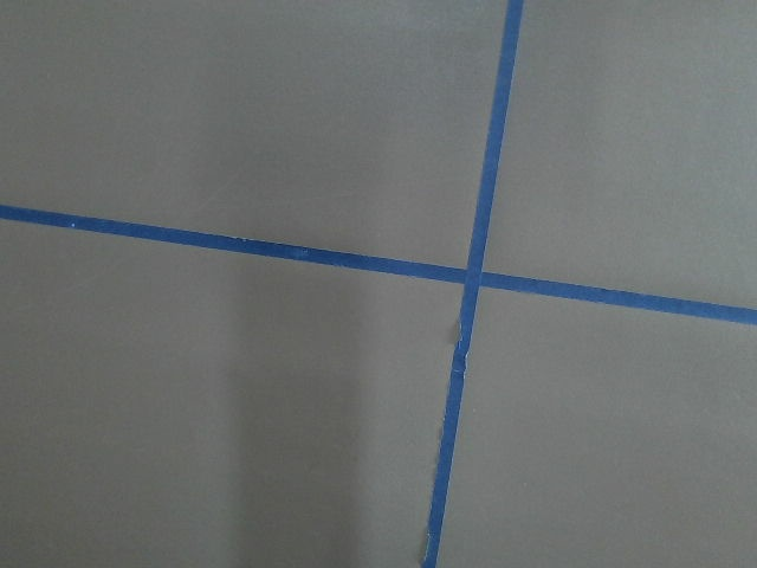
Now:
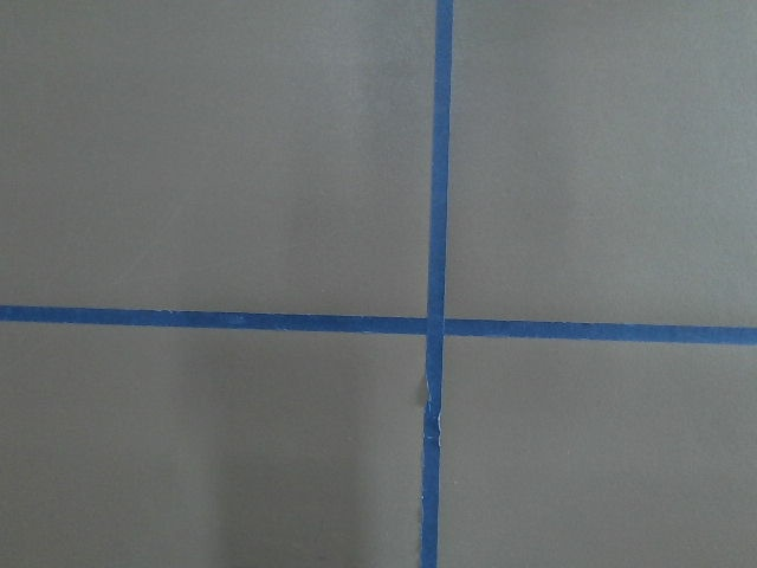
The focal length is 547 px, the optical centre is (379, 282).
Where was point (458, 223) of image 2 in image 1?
[504, 188]
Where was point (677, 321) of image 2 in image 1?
[685, 296]
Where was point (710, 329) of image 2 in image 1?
[713, 306]
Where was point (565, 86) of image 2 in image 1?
[619, 73]
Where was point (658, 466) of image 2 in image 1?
[648, 416]
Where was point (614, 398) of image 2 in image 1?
[620, 355]
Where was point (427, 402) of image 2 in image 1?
[458, 341]
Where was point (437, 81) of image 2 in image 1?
[502, 55]
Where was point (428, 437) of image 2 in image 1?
[455, 370]
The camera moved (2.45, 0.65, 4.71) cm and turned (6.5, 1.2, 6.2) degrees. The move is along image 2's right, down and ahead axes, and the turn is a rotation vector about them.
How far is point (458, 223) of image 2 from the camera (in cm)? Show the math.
In image 1: (504, 188)
Lens distortion: small
Without the rotation = (504, 188) rotated by (-6.5, -1.2, -6.2) degrees = (483, 239)
Disparity in x = 483 - 458 = 25 px
Pixels from centre = 483 - 379 = 104 px
Depth = (focal length · move right - pixels from centre · move ahead) / disparity = (547 · 2.45 - 104 · 4.71) / 25 = (1340.15 - 489.84) / 25 = 850.31 / 25 = 34.0 cm
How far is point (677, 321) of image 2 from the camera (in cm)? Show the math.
In image 1: (685, 296)
Lens distortion: small
Without the rotation = (685, 296) rotated by (-6.5, -1.2, -6.2) degrees = (675, 325)
Disparity in y = 325 - 321 = 4 px, too small to triangulate
Estimated depth ≈ 32.3 cm
